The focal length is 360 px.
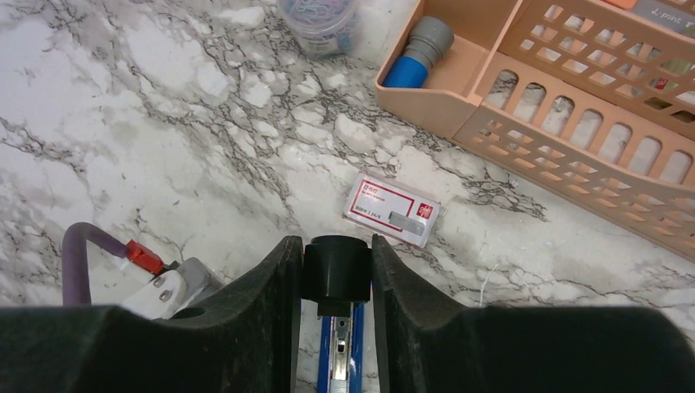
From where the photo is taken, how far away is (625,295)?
0.267 metres

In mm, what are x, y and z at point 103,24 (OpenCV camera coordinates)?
(-225, -159, 321)

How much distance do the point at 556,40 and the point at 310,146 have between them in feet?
0.634

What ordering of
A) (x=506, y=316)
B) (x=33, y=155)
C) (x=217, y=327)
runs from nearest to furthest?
(x=506, y=316), (x=217, y=327), (x=33, y=155)

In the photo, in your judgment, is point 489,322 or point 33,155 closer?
point 489,322

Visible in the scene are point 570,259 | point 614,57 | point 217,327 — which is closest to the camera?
point 217,327

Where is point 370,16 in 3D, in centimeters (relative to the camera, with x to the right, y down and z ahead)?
(1.8, -15.4, 29.9)

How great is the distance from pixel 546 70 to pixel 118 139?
0.363 m

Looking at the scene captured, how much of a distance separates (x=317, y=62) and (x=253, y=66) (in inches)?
2.20

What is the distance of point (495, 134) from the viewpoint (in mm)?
244

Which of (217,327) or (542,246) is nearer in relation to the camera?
(217,327)

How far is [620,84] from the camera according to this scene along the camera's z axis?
24.8 centimetres

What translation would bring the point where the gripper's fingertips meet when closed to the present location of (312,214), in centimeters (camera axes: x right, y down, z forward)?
(-2.5, -0.6, 14.3)

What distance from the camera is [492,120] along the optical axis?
22.3cm

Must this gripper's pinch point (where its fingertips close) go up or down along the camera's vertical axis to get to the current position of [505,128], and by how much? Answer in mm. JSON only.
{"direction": "up", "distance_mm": 61}

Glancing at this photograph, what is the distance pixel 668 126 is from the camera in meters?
0.265

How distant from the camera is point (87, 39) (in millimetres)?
322

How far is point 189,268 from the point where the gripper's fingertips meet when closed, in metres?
0.081

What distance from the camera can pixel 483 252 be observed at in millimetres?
279

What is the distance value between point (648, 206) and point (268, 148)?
269 millimetres

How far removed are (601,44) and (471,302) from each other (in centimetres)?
19.8

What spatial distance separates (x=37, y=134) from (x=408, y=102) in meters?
0.334

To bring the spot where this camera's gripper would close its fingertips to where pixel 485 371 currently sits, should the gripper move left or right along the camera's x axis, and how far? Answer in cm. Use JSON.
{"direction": "right", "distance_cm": 2.0}

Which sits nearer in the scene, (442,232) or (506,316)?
(506,316)

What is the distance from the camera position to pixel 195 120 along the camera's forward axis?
307 millimetres

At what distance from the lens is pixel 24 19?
1.078 feet

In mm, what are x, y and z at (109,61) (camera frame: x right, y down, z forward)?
(-218, -124, 318)
